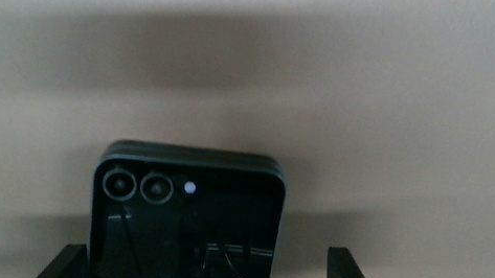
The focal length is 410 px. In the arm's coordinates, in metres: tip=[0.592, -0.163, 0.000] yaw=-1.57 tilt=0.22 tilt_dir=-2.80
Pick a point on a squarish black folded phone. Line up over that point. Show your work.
Squarish black folded phone: pixel (184, 254)
Spot straight below the gripper: (209, 254)
Gap right in the image ≈ -0.009 m
Gap up in the image ≈ 0.009 m
Image right, in the arm's axes = (cos(yaw), sin(yaw)) = (cos(-1.57), sin(-1.57)) = (0.001, -1.000)
Image up, in the arm's axes = (-sin(yaw), cos(yaw)) = (1.000, 0.001)
Move = gap right * image right + gap up * image up = -0.009 * (0.001, -1.000) + 0.009 * (1.000, 0.001) = (0.009, 0.009) m
Target = tip + move = (0.592, -0.163) + (0.009, 0.009) = (0.601, -0.154) m
Distance to move = sqrt(0.009^2 + 0.009^2) = 0.013 m
Lined up already (within 0.02 m)? 0.013 < 0.02, so yes
